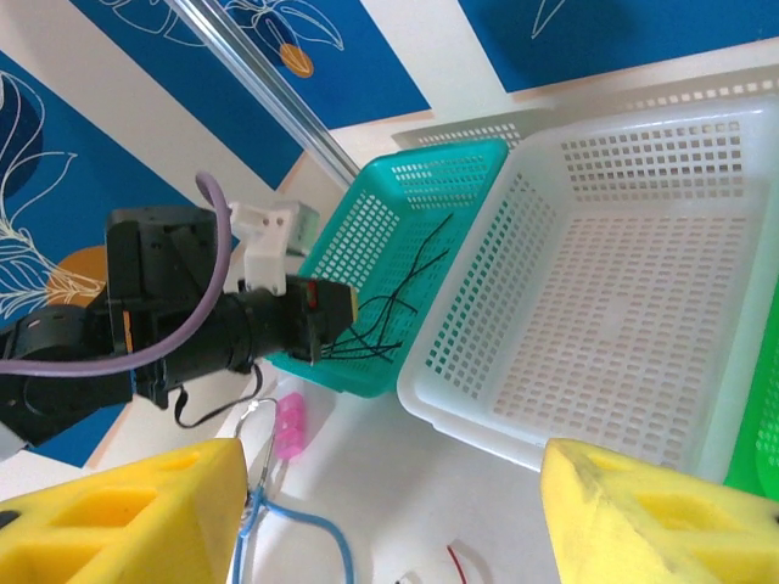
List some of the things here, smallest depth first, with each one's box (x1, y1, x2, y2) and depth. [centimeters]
green plastic basket: [725, 286, 779, 500]; 27.4 cm
white plastic basket: [398, 99, 779, 481]; 48.9 cm
pink plastic object: [275, 392, 306, 460]; 63.2 cm
teal plastic basket: [271, 140, 508, 397]; 76.0 cm

